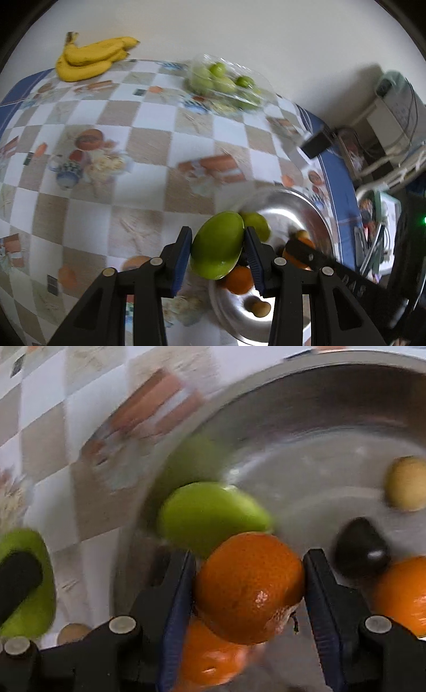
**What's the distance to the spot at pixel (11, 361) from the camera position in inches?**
13.2 inches

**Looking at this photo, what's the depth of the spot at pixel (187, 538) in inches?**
6.8 inches

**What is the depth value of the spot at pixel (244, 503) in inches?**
6.7 inches

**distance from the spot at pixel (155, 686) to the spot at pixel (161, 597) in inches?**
1.2 inches

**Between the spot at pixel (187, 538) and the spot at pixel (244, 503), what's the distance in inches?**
1.3 inches

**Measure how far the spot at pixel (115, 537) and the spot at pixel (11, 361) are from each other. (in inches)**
11.0 inches

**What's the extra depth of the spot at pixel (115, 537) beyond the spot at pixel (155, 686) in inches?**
6.3 inches

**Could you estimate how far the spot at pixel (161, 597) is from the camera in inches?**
3.9 inches

